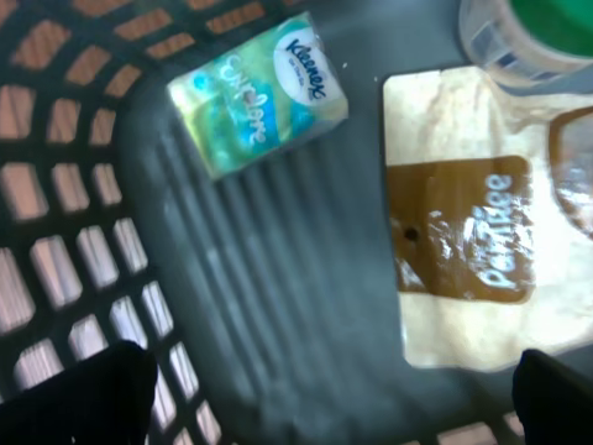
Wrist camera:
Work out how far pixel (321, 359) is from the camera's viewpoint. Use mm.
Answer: Approx. 229 mm.
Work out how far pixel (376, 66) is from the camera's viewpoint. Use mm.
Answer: Approx. 200 mm.
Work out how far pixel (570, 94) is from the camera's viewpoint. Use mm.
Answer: Approx. 182 mm.
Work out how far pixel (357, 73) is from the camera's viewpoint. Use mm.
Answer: Approx. 202 mm.
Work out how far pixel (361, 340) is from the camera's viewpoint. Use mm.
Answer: Approx. 223 mm.
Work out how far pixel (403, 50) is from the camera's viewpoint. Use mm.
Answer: Approx. 197 mm.
